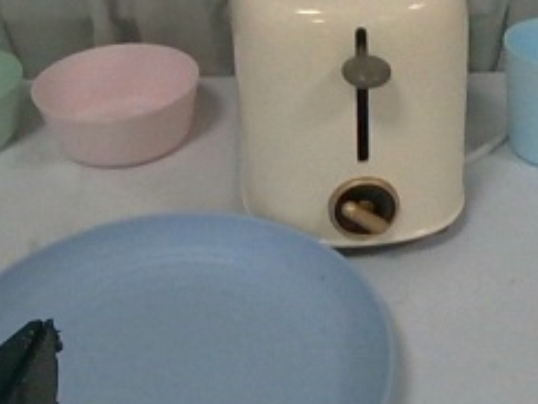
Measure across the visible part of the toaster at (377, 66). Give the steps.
Actual span ≈ 12.4 cm
Edge pixels: (238, 73), (465, 62)
Apparent span = √((465 - 238)² + (73 - 62)²) = 227 px
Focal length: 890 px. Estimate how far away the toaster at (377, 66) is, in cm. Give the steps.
Distance from the camera = focal length · actual span / apparent span = 890 · 12.4 / 227 = 48.6 cm
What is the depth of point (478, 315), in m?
0.48
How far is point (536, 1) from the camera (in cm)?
67.5
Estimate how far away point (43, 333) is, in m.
0.10
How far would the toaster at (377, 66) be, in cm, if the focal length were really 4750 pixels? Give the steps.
Distance from the camera = focal length · actual span / apparent span = 4750 · 12.4 / 227 = 259.5 cm
